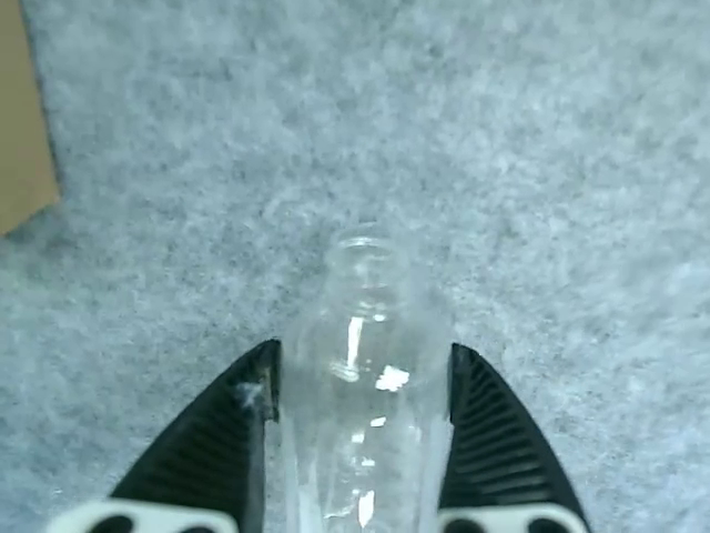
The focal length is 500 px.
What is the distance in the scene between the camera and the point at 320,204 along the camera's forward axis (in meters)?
0.122

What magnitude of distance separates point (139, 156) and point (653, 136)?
0.117 metres

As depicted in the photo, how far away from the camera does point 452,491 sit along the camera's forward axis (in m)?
0.085

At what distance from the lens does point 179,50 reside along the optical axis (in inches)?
4.25

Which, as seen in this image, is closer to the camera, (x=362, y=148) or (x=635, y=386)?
(x=362, y=148)

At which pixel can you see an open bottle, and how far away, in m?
(362, 345), 0.133 m

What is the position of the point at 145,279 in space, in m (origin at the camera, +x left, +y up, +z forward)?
(0.060, -0.003, 0.136)

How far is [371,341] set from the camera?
132 mm

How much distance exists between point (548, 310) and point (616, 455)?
5.9 cm

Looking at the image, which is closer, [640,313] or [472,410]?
[472,410]

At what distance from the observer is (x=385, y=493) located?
0.507ft

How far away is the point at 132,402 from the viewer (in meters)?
0.159

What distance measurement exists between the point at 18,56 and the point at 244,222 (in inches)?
2.30

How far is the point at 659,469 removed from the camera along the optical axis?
0.154 metres

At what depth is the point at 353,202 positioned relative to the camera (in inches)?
4.75

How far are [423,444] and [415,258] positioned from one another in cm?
5.7

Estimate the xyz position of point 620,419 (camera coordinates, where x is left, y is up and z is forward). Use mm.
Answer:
(-73, -44, 146)

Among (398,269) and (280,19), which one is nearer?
(280,19)
